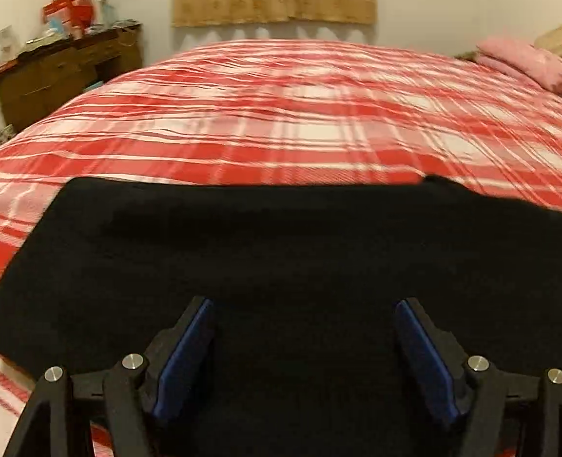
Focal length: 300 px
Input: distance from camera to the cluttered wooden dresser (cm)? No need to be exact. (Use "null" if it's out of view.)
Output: 124 centimetres.
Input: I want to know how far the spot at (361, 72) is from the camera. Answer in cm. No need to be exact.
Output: 56 centimetres.
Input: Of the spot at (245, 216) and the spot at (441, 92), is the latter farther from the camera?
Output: Yep.
